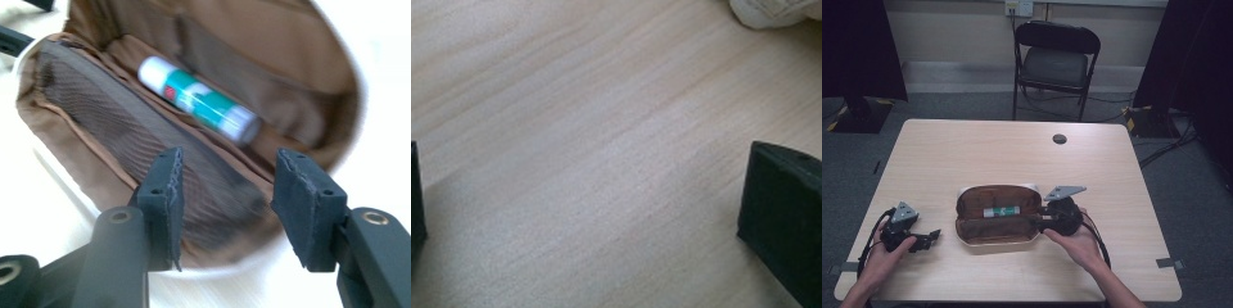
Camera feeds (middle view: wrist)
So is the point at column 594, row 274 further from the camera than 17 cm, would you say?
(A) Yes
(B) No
B

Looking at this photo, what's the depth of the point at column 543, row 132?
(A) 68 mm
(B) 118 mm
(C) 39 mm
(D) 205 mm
B

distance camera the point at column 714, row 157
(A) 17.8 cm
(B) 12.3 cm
B

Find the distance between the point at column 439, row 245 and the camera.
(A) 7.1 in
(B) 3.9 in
B

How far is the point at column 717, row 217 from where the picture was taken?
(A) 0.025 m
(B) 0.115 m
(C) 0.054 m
B

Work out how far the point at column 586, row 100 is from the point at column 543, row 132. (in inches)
0.7 in

